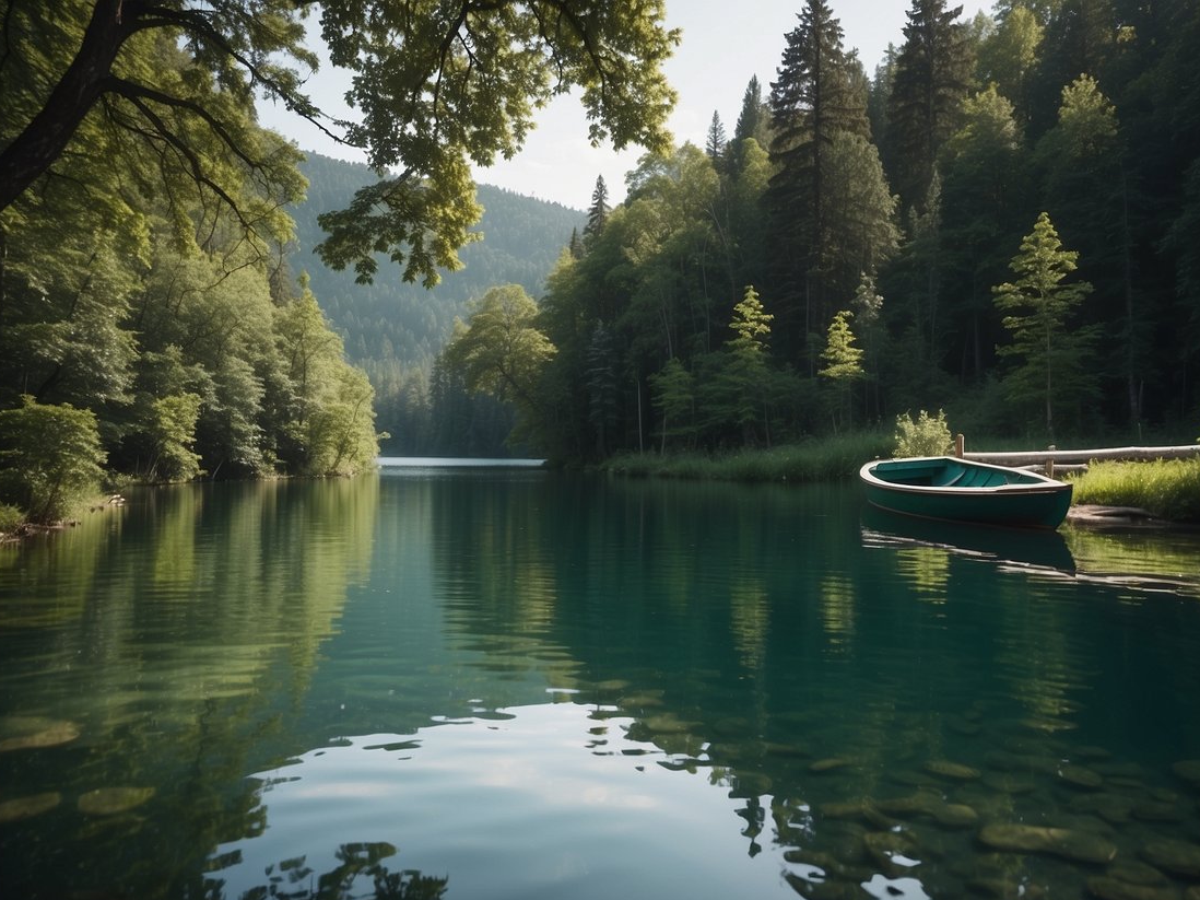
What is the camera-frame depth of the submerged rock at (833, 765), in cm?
417.2
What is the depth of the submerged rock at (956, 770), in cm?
409.4
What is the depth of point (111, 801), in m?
3.68
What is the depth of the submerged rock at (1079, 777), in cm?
401.2
